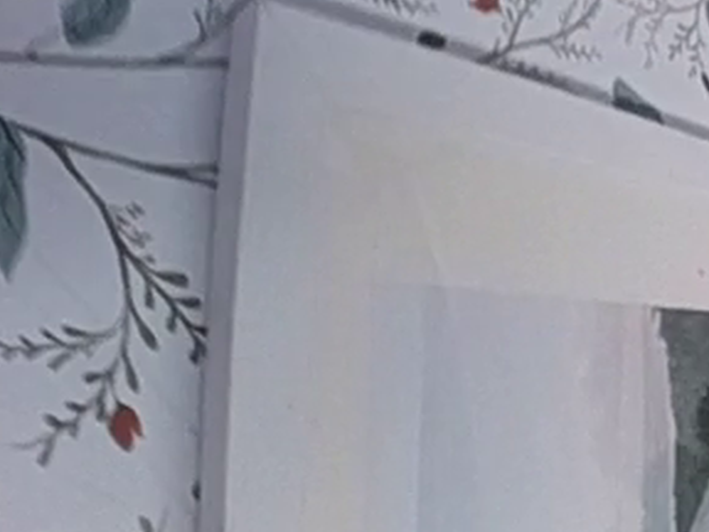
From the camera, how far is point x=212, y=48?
approximately 0.209 m
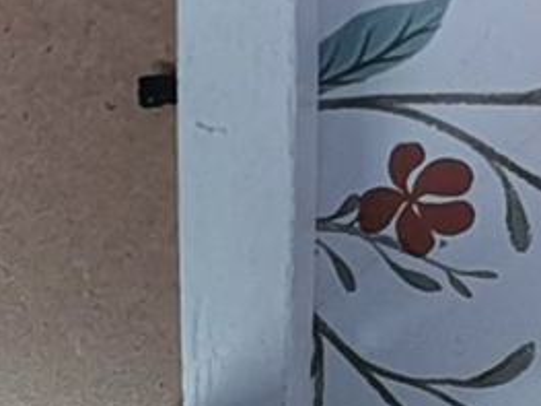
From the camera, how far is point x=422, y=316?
approximately 0.099 m
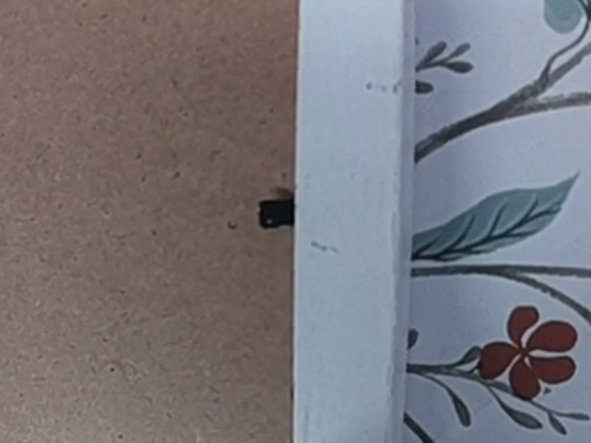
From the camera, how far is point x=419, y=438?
approximately 0.097 m
